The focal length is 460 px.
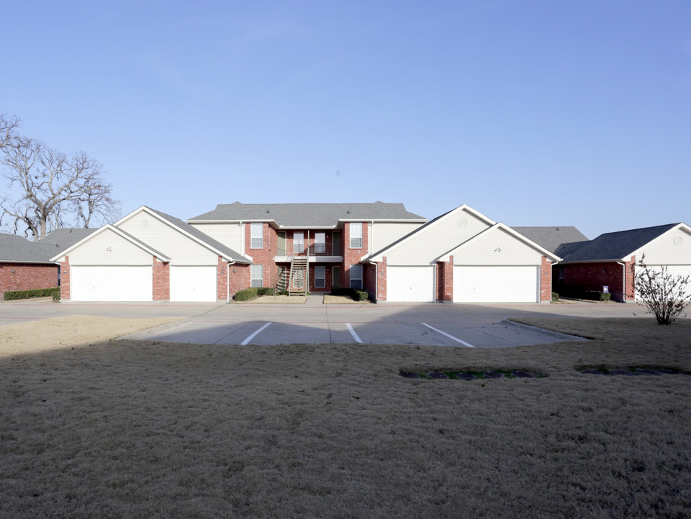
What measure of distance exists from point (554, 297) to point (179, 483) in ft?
90.1

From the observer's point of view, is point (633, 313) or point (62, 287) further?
point (62, 287)

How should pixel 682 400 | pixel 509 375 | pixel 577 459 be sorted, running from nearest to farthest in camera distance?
pixel 577 459 → pixel 682 400 → pixel 509 375

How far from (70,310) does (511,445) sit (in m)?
22.7

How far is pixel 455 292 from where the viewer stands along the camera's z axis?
87.7ft

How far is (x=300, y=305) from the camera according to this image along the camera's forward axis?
2491 cm

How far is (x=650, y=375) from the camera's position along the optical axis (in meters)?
8.15

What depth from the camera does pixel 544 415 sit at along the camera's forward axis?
230 inches

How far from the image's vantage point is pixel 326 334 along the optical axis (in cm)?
1346

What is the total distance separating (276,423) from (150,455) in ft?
4.82

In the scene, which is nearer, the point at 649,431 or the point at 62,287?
the point at 649,431

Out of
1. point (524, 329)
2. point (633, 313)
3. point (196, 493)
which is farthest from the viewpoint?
point (633, 313)

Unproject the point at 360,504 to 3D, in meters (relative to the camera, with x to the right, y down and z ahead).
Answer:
(0.11, 1.94, 3.67)

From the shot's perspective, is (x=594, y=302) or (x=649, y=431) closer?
(x=649, y=431)

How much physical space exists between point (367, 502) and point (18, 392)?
222 inches

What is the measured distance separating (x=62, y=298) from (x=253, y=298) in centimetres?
1116

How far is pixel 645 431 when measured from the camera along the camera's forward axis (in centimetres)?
533

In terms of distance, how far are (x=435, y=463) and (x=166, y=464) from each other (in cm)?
257

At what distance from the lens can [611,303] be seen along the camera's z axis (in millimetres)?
27735

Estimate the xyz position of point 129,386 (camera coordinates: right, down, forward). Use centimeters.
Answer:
(-336, 196, 689)

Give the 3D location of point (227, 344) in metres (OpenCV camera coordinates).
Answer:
(-2.98, 2.12, 11.30)

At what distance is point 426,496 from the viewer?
150 inches

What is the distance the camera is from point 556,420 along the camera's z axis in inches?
223
